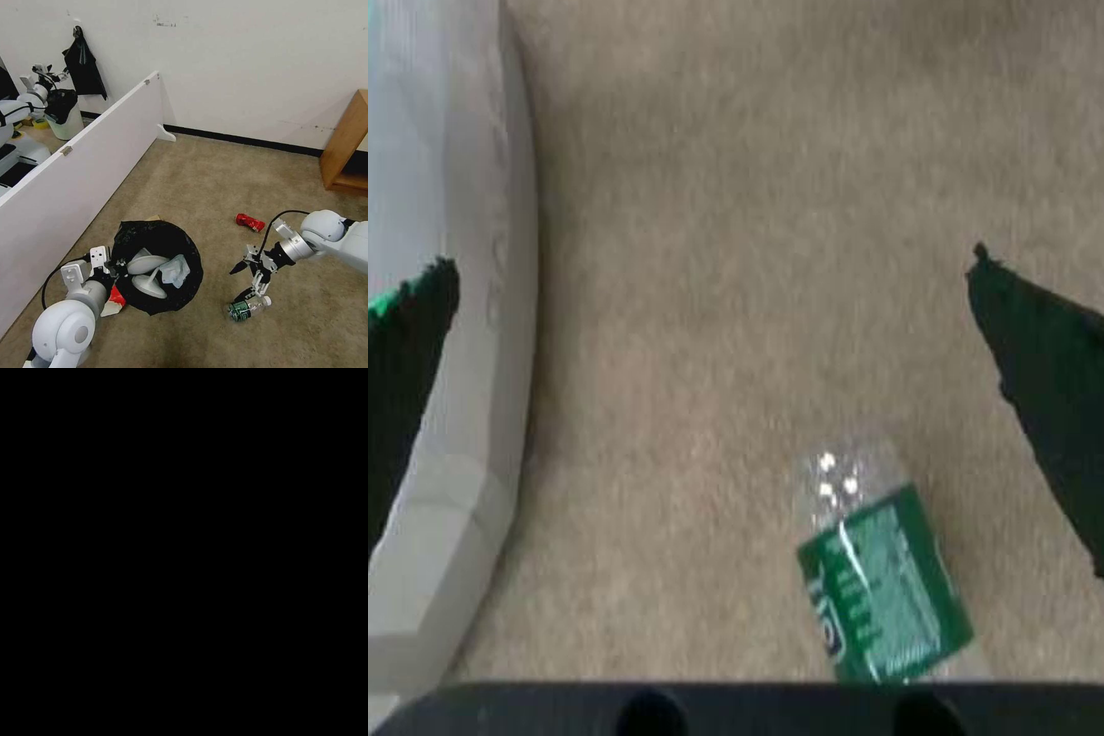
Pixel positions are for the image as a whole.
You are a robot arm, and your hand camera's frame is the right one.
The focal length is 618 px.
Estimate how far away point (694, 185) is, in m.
0.41
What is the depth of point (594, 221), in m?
0.44
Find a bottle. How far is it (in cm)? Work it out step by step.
Pixel: (880, 573)
Edges: (805, 586), (934, 538)
Size in pixels = √((934 - 805)² + (586 - 538)²) = 138 px
Actual size ≈ 5.9 cm
Depth = focal length × actual size / size in pixels = 618 × 5.9 / 138 = 26.4 cm
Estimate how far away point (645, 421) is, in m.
0.39
